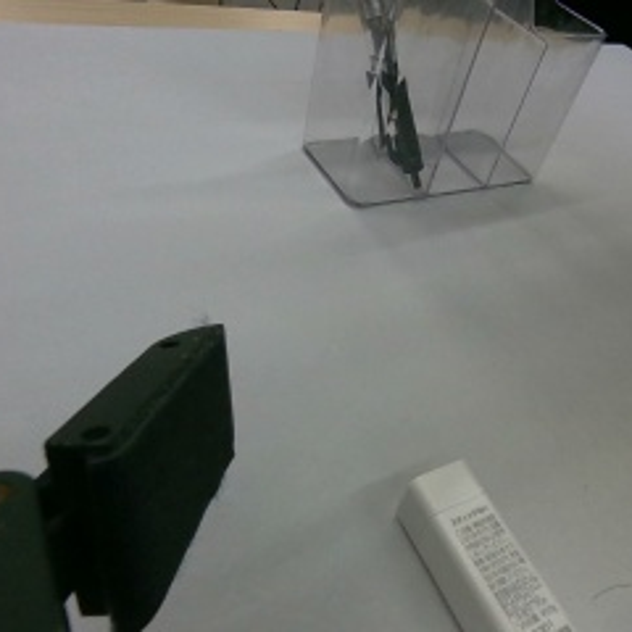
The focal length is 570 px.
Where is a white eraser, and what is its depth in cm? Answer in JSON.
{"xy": [501, 599], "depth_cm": 13.6}
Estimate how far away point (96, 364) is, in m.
0.177
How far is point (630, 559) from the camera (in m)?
0.177
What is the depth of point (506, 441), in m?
0.197
